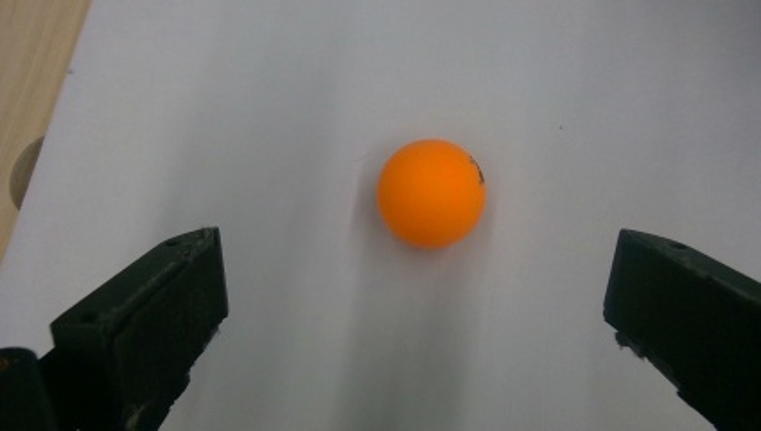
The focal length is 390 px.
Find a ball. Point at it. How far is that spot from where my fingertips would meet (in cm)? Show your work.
Where the fingertips would meet: pixel (413, 241), depth ~ 11.4 cm
Ball: pixel (431, 193), depth ~ 13.3 cm
Forward = object depth - fingertip depth = 13.3 - 11.4 = 1.9 cm
Right of the fingertips ~ 0.8 cm
Down from the fingertips ~ -1.5 cm
Straight-line distance = sqrt(forward**2 + right**2 + down**2) = sqrt(1.9**2 + 0.8**2 + (-1.5)**2) = 2.5 cm
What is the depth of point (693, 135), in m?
0.17
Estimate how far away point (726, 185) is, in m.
0.16
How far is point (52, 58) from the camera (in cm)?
22.8
